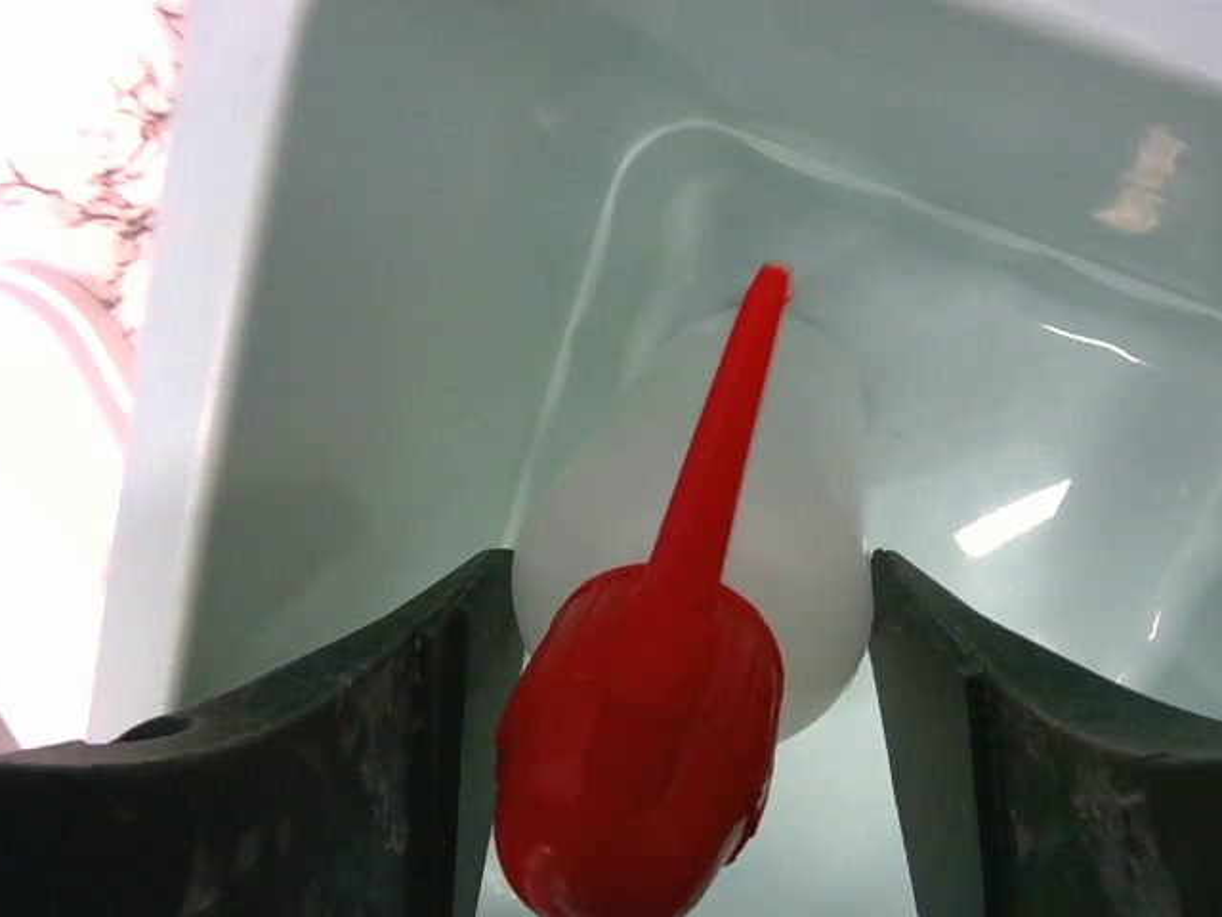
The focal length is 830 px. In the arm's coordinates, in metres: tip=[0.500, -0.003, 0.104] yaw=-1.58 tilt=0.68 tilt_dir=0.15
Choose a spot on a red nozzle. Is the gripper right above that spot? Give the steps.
Red nozzle: pixel (642, 715)
Spot straight below the gripper: (693, 568)
Gap right in the image: about 0.004 m
Gap up in the image: about 0.003 m
Image right, in the arm's axes = (cos(yaw), sin(yaw)) = (cos(-1.58), sin(-1.58)) = (-0.009, -1.000)
Image up, in the arm's axes = (-sin(yaw), cos(yaw)) = (1.000, -0.009)
Move = gap right * image right + gap up * image up = 0.004 * (-0.009, -1.000) + 0.003 * (1.000, -0.009) = (0.003, -0.004) m
Target = tip + move = (0.500, -0.003) + (0.003, -0.004) = (0.503, -0.007) m
Distance to move = sqrt(0.003^2 + (-0.004)^2) = 0.005 m
Lined up (within 0.02 m)? 0.005 < 0.02, so yes
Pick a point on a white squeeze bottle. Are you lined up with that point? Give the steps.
White squeeze bottle: pixel (799, 564)
Spot straight below the gripper: (693, 568)
Gap right in the image: about 0.020 m
Gap up in the image: about 0.009 m
Image right, in the arm's axes = (cos(yaw), sin(yaw)) = (cos(-1.58), sin(-1.58)) = (-0.009, -1.000)
Image up, in the arm's axes = (-sin(yaw), cos(yaw)) = (1.000, -0.009)
Move = gap right * image right + gap up * image up = 0.020 * (-0.009, -1.000) + 0.009 * (1.000, -0.009) = (0.009, -0.020) m
Target = tip + move = (0.500, -0.003) + (0.009, -0.020) = (0.509, -0.023) m
Distance to move = sqrt(0.009^2 + (-0.020)^2) = 0.022 m
Lined up (within 0.02 m)? 0.022 >= 0.02, so no
